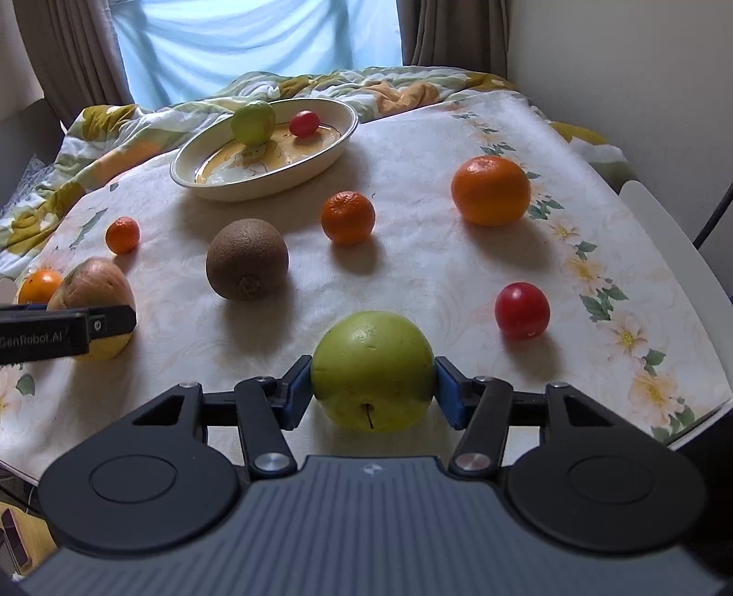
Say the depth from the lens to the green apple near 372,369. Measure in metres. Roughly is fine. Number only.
0.11
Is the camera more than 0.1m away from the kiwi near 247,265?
yep
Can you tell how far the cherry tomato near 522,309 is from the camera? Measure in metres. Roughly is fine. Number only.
0.16
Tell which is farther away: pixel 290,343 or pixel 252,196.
pixel 252,196
